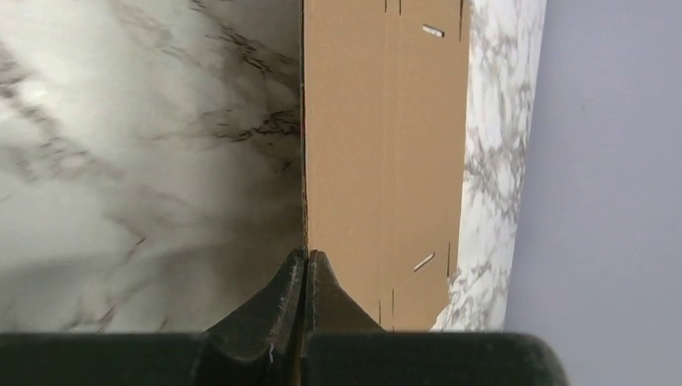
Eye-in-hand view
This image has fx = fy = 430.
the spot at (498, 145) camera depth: 0.572 m
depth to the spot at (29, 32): 0.117 m
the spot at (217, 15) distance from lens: 0.170 m
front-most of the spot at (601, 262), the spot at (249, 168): the spot at (249, 168)
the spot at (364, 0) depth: 0.188 m
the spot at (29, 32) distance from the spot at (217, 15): 0.070 m
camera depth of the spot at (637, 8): 0.706 m
